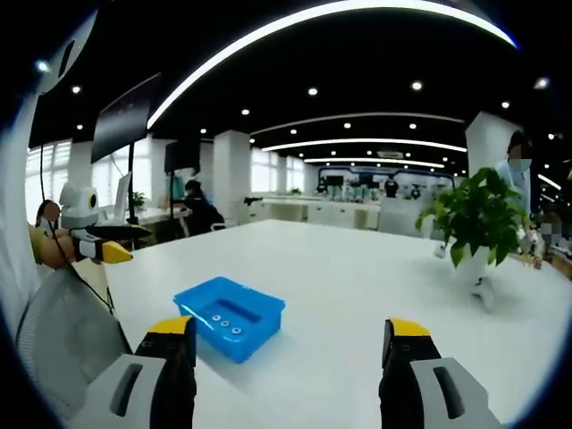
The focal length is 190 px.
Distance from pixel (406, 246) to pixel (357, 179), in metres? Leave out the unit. 4.89
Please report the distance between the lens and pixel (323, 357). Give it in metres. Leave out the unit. 0.23
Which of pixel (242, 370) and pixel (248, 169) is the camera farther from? pixel (248, 169)
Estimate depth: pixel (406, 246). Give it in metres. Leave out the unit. 0.76
